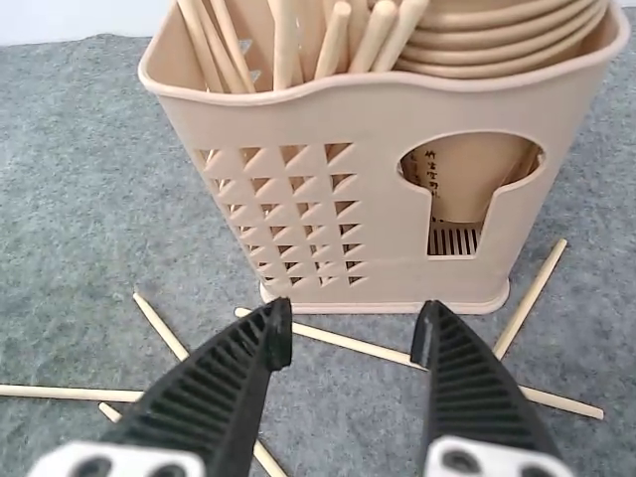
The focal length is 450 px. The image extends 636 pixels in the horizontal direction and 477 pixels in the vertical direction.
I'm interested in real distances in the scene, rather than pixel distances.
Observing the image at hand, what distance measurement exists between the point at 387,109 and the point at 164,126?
0.296 metres

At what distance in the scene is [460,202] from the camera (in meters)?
0.186

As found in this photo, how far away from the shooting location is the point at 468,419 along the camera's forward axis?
0.084 m

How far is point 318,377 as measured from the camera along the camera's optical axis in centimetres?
24.1

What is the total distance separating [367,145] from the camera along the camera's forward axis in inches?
5.97

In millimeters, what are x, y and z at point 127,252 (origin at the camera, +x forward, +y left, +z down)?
(307, 137, 9)

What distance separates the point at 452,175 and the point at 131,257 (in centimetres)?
22.7

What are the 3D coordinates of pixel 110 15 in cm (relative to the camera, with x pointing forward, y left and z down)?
(46.4, 22.5, -23.1)

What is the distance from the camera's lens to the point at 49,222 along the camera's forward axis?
33.4 centimetres

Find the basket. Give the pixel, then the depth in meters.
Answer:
(328,178), 0.167 meters

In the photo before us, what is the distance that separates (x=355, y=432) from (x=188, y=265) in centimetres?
15.0

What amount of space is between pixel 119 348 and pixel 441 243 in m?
0.195

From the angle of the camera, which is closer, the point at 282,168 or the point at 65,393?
the point at 282,168

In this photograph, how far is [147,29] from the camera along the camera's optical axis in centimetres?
47.0

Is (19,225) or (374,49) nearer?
(374,49)

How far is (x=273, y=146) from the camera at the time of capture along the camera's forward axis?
0.154 metres

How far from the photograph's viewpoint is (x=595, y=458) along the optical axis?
0.665ft

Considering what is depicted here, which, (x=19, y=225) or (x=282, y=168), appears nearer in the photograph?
(x=282, y=168)
